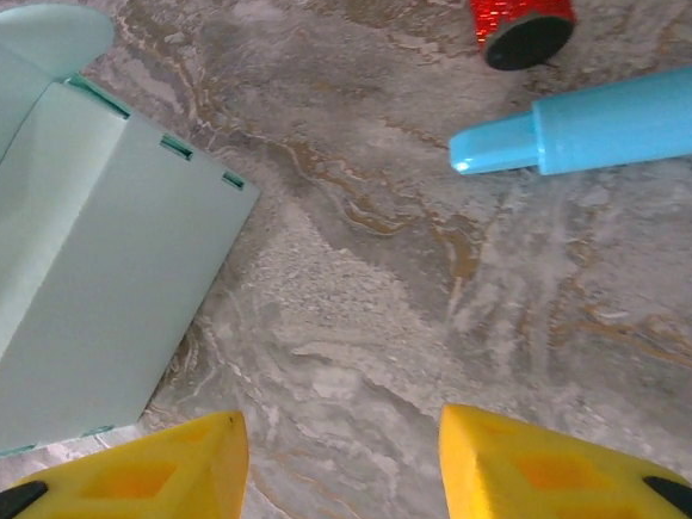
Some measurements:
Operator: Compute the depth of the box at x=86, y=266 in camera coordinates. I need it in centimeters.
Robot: 17.8 cm
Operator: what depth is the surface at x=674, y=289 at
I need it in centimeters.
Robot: 18.3 cm
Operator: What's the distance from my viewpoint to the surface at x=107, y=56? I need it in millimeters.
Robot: 328 mm
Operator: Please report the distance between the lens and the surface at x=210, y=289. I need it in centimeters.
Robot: 26.0 cm
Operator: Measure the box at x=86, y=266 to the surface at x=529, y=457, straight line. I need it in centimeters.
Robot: 17.0 cm
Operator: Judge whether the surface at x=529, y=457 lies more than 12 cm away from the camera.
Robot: no
